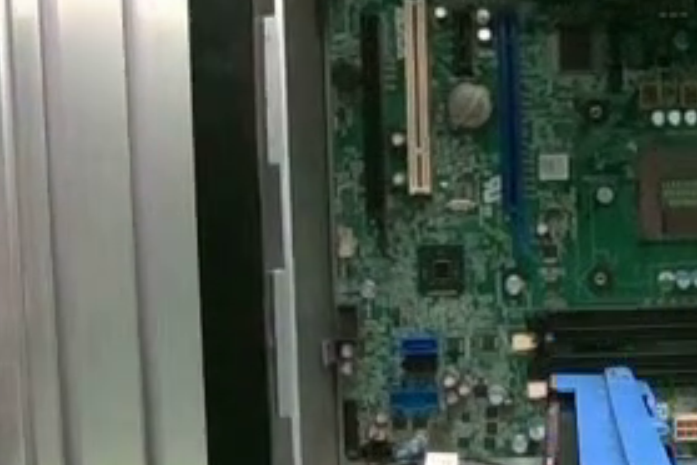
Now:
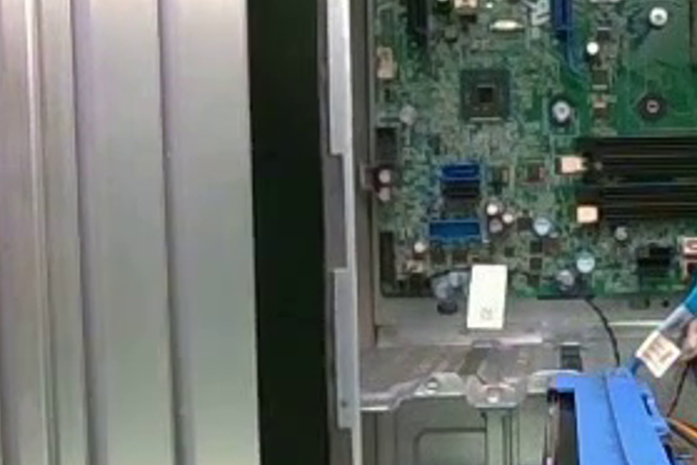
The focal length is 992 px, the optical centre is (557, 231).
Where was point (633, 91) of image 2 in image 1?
[582, 264]
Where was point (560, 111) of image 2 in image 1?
[513, 284]
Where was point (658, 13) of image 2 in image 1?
[605, 191]
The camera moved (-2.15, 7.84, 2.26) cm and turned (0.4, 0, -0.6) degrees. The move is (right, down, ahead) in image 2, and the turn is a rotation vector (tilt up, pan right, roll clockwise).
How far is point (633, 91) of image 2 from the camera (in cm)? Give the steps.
Match in image 1: (582, 264)
Lens distortion: small
With the camera's turn undone = (582, 264) rotated by (-0.4, 0, 0.6) degrees = (582, 271)
Shift in y = 271 − 91 = 180 px
Pixels from centre = 271 − 231 = 40 px
Depth = (focal length × move down − pixels from centre × move ahead) / shift = (992 × 7.84 − 40 × 2.26) / 180 = (7777.28 − 90.4) / 180 = 7686.88 / 180 = 42.7 cm
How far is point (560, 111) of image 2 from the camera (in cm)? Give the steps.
Match in image 1: (513, 284)
Lens distortion: small
With the camera's turn undone = (513, 284) rotated by (-0.4, 0, 0.6) degrees = (512, 290)
Shift in y = 290 − 111 = 179 px
Pixels from centre = 290 − 231 = 59 px
Depth = (focal length × move down − pixels from centre × move ahead) / shift = (992 × 7.84 − 59 × 2.26) / 179 = (7777.28 − 133.34) / 179 = 7643.94 / 179 = 42.7 cm
